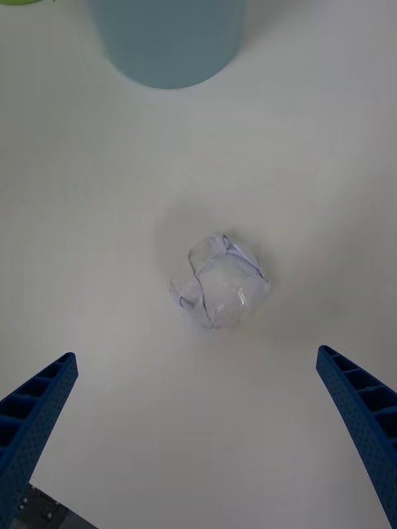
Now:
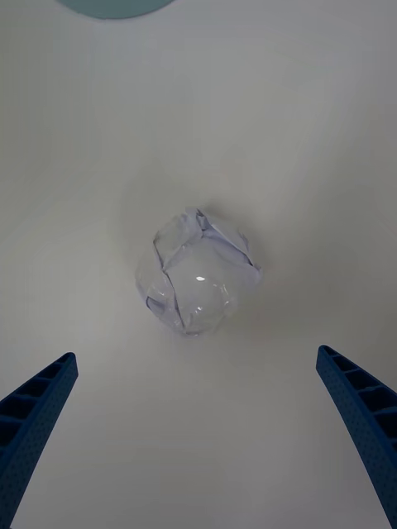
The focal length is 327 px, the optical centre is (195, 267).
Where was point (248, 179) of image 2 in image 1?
[262, 213]
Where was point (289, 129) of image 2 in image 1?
[297, 176]
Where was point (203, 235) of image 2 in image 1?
[227, 253]
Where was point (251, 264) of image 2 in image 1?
[262, 276]
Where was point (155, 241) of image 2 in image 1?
[189, 255]
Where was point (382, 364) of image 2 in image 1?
[368, 370]
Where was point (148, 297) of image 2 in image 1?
[181, 298]
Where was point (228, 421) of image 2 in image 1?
[237, 410]
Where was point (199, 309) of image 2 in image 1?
[222, 306]
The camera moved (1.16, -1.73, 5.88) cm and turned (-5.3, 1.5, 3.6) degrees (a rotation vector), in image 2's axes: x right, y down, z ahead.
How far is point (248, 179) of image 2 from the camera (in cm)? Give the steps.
Match in image 1: (262, 213)
Lens distortion: small
Corrected for the turn = (262, 213) rotated by (5.3, -1.5, -3.6) degrees = (250, 178)
Parallax in x = 250 - 248 = 2 px, too small to triangulate
Estimated depth ≈ 24.4 cm
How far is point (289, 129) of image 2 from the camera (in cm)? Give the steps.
Match in image 1: (297, 176)
Lens distortion: small
Corrected for the turn = (297, 176) rotated by (5.3, -1.5, -3.6) degrees = (284, 137)
Parallax in y = 137 - 129 = 8 px, too small to triangulate
Estimated depth ≈ 24.5 cm
